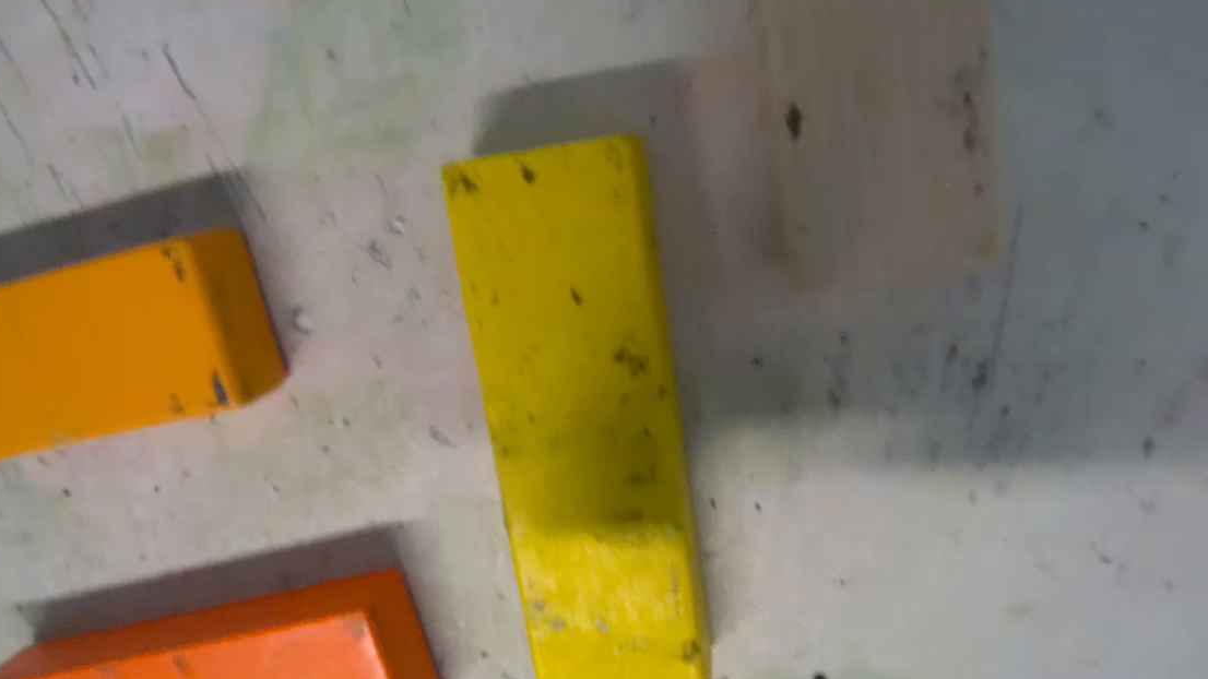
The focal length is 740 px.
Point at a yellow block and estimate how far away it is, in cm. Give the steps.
Position in the image: (552, 213)
Edges: (493, 447), (678, 420)
Size in the image = √((678 − 493)² + (447 − 420)²) = 187 px
Actual size ≈ 3.0 cm
Depth = focal length × actual size ÷ size in the image = 740 × 3.0 ÷ 187 = 11.9 cm
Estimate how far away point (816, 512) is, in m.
0.129
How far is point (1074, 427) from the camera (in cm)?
11.9
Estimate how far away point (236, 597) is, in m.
0.149
